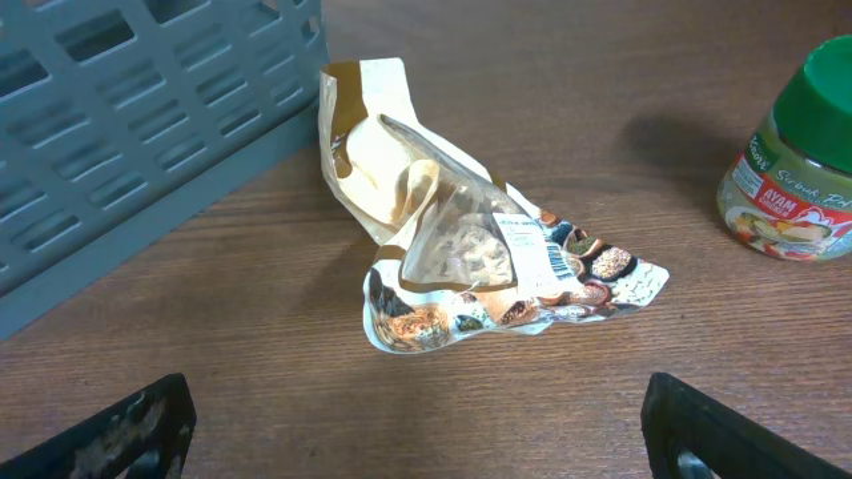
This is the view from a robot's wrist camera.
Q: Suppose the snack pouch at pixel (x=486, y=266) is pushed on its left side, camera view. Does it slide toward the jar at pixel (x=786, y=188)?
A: yes
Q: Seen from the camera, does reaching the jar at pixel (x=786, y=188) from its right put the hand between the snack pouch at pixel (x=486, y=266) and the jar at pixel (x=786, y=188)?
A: no
